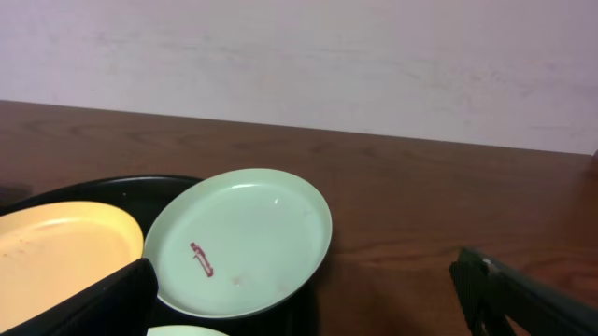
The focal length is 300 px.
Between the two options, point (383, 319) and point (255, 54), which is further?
point (255, 54)

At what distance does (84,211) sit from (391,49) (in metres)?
0.53

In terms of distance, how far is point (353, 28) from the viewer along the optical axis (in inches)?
20.99

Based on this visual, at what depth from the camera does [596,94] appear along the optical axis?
1.818 feet

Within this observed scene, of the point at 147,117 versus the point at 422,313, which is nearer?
the point at 422,313

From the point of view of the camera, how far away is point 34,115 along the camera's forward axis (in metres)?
0.62

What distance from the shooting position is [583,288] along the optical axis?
31.8cm

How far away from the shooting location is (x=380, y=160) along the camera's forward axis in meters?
0.55

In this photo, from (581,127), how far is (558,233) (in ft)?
1.08

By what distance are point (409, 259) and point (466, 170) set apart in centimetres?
28.0

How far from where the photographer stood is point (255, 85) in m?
0.60

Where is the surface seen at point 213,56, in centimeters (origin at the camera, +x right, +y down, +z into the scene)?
(-15.8, -21.1, 57.7)

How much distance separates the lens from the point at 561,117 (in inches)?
22.81

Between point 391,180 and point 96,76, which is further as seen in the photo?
point 96,76

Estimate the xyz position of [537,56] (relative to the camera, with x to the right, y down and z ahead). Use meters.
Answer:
(0.427, -0.195, 0.530)

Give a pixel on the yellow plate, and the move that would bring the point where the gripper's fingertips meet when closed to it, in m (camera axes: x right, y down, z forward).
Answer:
[56,252], offset (-0.245, 0.053, 0.212)

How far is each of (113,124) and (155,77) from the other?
0.12 meters

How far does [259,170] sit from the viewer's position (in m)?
0.37
